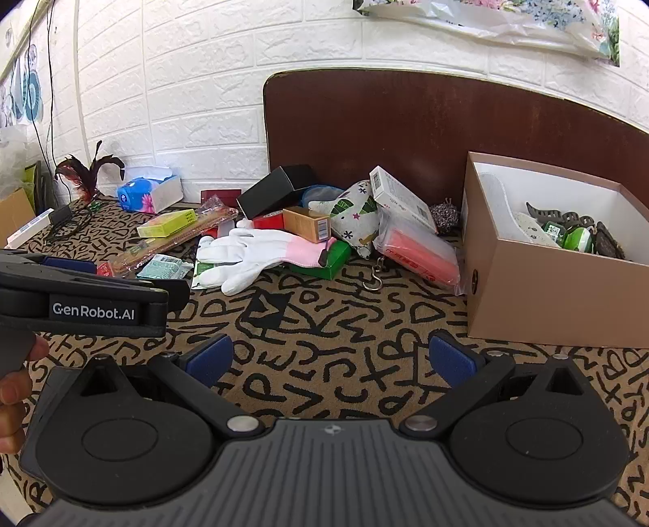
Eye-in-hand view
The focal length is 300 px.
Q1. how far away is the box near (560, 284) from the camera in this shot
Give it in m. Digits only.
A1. 0.211

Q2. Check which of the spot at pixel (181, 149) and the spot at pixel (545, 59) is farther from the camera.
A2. spot at pixel (181, 149)

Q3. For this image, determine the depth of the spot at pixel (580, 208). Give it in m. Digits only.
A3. 0.378

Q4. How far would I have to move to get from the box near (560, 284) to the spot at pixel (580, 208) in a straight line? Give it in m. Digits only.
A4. 0.296

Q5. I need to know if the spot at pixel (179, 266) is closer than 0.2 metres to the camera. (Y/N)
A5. N

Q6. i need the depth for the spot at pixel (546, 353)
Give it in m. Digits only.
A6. 0.247

